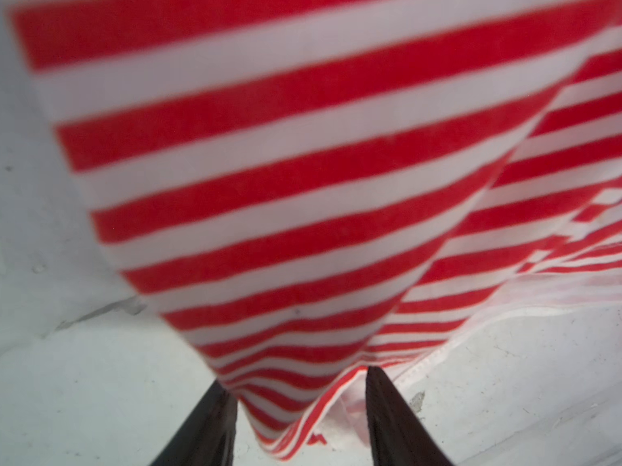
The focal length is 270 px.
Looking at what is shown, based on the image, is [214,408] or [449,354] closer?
[214,408]

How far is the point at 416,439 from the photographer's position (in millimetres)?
65

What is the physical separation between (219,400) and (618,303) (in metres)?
0.216

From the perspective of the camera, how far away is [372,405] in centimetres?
8.9

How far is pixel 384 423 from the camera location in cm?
7.6

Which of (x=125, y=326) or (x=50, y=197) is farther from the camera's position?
(x=125, y=326)

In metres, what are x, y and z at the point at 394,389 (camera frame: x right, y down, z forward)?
(0.025, 0.044, 0.082)

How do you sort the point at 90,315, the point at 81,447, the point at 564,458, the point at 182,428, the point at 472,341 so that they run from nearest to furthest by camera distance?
the point at 182,428, the point at 90,315, the point at 81,447, the point at 472,341, the point at 564,458

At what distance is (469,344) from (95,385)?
175mm

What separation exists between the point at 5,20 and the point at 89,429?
0.136m

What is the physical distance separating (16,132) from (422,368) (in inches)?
7.06

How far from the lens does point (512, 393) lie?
0.180 metres

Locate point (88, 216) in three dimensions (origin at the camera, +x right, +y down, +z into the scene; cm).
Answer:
(-6.7, -0.5, 8.1)

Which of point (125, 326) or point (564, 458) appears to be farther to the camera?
point (564, 458)

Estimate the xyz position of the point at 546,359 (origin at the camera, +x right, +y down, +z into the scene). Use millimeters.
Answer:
(146, 73, 172)

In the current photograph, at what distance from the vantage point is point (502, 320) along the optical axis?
145 millimetres

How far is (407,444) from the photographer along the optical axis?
0.209 feet

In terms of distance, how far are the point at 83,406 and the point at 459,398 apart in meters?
0.194

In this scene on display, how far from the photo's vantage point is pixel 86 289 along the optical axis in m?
0.089

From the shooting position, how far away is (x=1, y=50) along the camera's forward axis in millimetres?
62

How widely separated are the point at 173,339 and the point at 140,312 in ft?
0.054

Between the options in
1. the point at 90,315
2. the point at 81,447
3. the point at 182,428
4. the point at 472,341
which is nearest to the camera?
the point at 182,428

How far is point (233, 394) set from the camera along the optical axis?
0.086m
